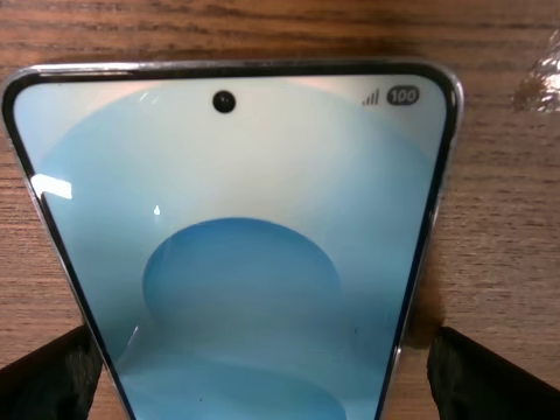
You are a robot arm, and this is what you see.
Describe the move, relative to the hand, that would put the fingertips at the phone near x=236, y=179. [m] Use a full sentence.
The arm brings its fingertips to the phone near x=236, y=179 by translating the gripper 0.005 m to the left, 0.048 m up and 0.009 m back.
